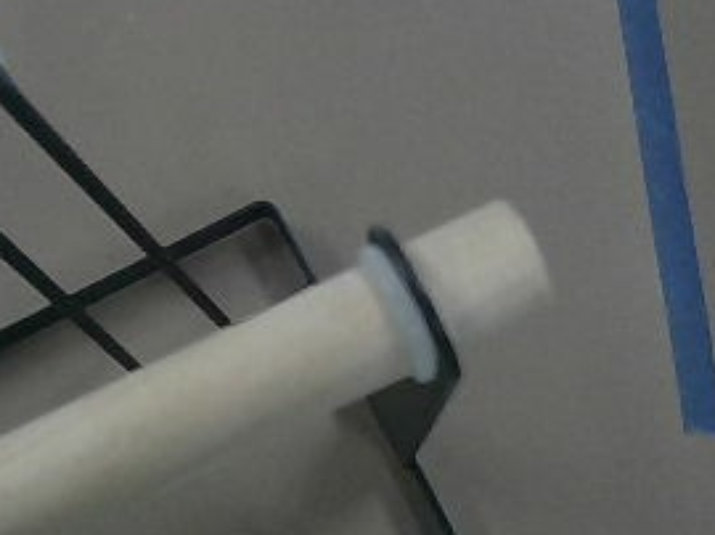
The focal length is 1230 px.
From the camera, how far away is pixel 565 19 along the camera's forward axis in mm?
335

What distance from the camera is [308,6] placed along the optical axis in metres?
0.334

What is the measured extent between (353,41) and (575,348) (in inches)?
3.93

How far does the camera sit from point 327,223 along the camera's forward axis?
32.2 cm

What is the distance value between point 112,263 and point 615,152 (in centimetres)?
13.4

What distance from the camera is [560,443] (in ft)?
1.018

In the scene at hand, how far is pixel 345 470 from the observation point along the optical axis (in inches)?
12.08

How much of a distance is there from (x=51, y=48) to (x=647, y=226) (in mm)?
164

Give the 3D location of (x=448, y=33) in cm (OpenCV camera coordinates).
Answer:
(2.4, -6.2, 33.3)

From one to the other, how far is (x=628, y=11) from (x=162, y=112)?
12.6 cm

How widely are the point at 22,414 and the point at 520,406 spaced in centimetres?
12.6

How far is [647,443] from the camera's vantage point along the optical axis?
1.019 ft

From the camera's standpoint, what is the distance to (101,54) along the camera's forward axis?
331 millimetres

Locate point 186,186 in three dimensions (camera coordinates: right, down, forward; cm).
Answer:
(-4.5, -2.1, 32.3)

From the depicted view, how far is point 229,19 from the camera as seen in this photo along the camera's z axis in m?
0.333

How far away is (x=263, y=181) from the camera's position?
0.324 m

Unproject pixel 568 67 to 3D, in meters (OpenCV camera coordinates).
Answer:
(0.055, -0.052, 0.332)

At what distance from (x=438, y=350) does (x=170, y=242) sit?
0.196m
